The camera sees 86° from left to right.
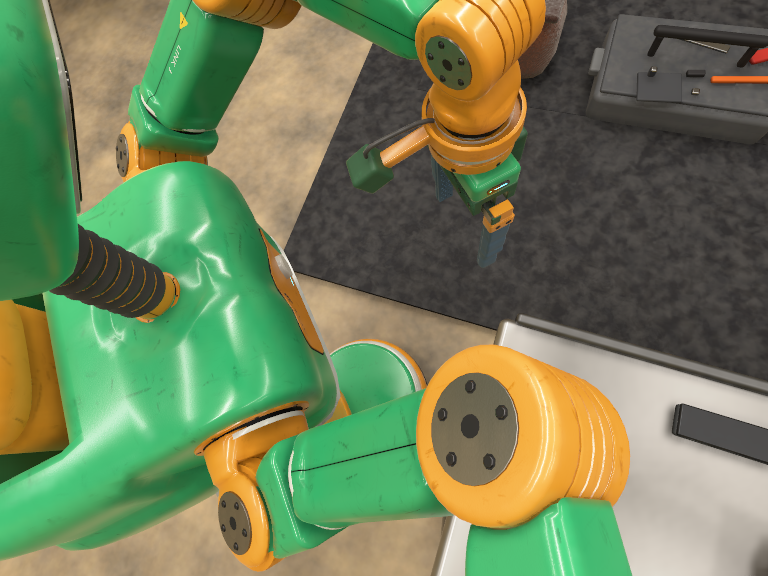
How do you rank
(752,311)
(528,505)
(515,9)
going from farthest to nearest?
(752,311), (515,9), (528,505)

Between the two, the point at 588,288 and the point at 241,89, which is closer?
the point at 588,288

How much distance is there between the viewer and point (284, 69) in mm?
2065

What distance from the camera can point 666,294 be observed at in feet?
4.696

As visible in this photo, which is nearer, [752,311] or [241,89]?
[752,311]

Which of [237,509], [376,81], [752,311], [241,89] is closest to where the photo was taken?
[237,509]

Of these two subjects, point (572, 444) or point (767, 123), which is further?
point (767, 123)

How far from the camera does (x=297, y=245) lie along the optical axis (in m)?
1.713

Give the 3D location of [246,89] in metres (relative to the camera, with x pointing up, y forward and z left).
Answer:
(0.994, 2.063, 0.689)

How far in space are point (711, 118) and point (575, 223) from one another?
1.980ft

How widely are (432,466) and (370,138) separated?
180.6 cm

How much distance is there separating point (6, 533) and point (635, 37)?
215.3cm

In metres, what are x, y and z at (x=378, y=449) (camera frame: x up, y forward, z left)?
(-0.084, 0.215, 0.003)

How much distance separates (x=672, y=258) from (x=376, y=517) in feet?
5.360

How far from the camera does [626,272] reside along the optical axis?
1.475 m

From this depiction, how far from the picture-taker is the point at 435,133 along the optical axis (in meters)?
0.281

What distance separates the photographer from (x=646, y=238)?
4.927ft

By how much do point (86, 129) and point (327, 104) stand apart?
1.298 meters

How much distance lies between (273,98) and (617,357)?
1926 mm

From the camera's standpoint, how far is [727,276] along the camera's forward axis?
4.656ft

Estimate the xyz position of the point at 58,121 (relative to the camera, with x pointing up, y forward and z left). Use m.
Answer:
(0.050, 0.124, 0.098)

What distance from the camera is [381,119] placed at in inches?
72.66

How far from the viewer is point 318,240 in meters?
1.705
